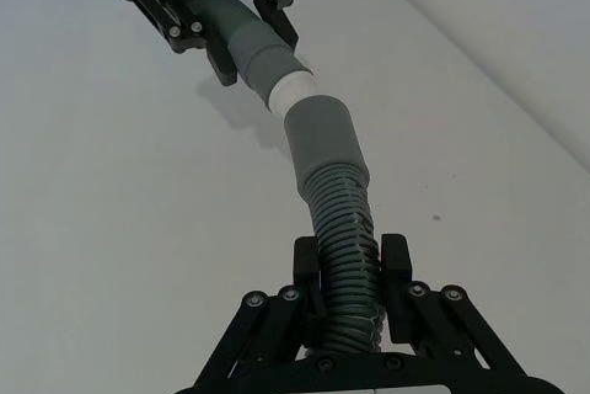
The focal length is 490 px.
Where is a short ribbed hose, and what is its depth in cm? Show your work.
Location: (336, 192)
Edges: (322, 260), (378, 254)
Span in pixels = √((378 - 322)² + (260 - 254)²) = 56 px
Real span ≈ 1.9 cm
Depth = focal length · real span / span in pixels = 490 · 1.9 / 56 = 16.6 cm
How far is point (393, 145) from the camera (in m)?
0.35
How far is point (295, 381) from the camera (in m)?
0.11
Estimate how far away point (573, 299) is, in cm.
28.4
